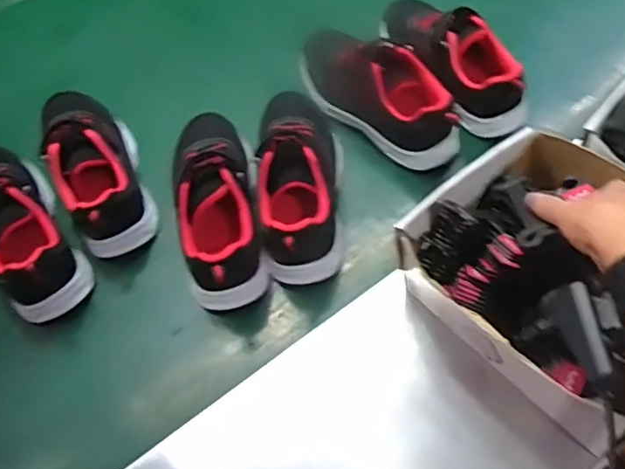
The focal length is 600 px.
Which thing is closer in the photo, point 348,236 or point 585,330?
point 585,330

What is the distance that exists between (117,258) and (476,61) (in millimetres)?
458

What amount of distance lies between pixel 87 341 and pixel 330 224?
0.264m

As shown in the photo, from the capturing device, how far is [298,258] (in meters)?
0.599

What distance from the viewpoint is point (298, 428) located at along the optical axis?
520 millimetres

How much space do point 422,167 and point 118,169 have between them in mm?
332

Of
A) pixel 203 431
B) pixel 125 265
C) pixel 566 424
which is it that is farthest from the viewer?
pixel 125 265

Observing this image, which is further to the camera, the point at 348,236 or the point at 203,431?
the point at 348,236

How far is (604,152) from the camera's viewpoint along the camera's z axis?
0.530m

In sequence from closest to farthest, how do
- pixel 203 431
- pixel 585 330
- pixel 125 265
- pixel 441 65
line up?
pixel 585 330, pixel 203 431, pixel 125 265, pixel 441 65

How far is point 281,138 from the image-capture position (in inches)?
24.06

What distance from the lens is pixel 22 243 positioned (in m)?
0.620

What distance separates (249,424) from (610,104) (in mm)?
443

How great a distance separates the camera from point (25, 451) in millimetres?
531

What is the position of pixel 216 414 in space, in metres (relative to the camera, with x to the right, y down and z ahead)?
(-0.083, 0.157, 0.524)

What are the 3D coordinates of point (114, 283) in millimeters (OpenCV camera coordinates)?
(-205, 52, 636)

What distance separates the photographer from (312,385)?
0.539 metres

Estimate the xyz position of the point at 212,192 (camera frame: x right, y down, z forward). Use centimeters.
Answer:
(-9.6, -4.0, 58.6)

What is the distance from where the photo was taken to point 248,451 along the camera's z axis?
0.508 meters

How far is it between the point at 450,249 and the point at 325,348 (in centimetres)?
15.1

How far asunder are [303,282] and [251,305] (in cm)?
5.6

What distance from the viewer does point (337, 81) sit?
71.5 cm

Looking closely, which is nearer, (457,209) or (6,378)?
(457,209)
